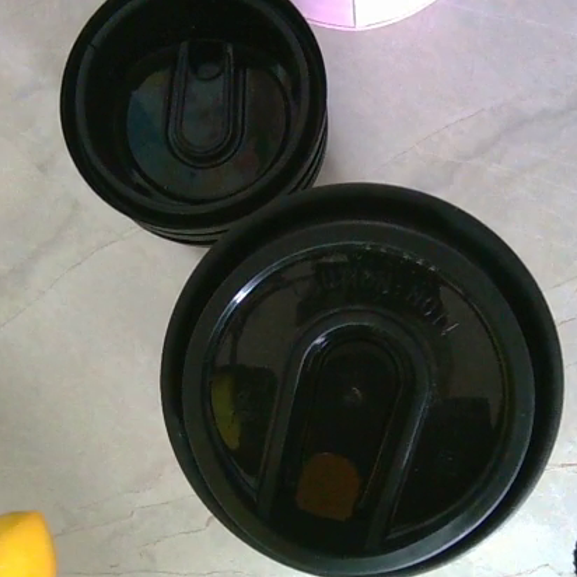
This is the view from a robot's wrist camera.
Which image direction, left or right, takes a centred tool away from the spare lid at x=195, y=107?

right

If the two objects were slid sideways until they lined up along the camera's line of sight, which would be blocked from view, the coffee cup at x=357, y=381 or the spare lid at x=195, y=107?

the spare lid

In a camera frame with z pointing forward, is the z-offset from the coffee cup at x=357, y=381 to the spare lid at x=195, y=107 positive or negative?

positive

If the robot grabbed the coffee cup at x=357, y=381 when it meant to grab the spare lid at x=195, y=107, did it err to the left or right?

right

